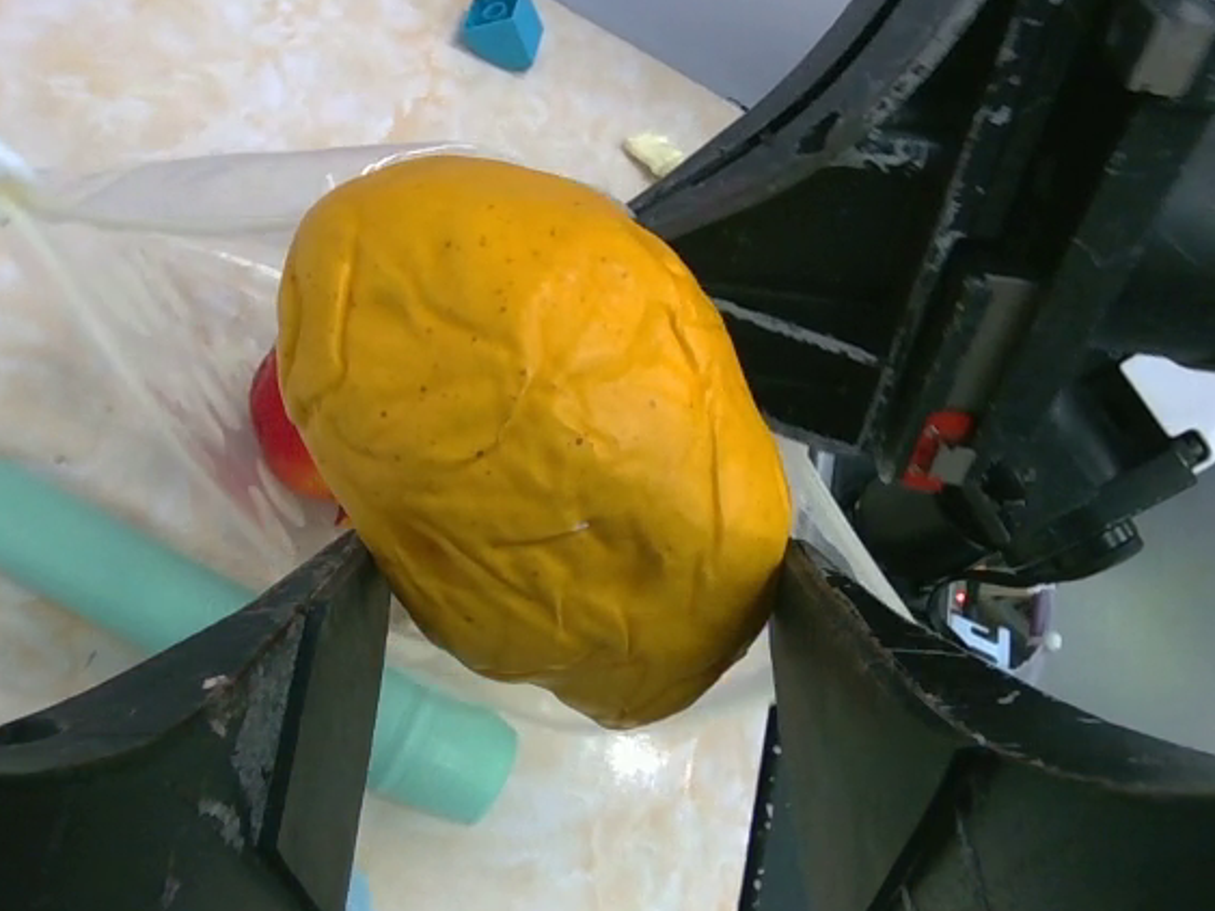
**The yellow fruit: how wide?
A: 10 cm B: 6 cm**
B: 6 cm

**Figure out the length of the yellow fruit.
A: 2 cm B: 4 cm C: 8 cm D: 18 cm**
C: 8 cm

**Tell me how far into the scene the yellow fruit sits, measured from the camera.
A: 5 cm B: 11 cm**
B: 11 cm

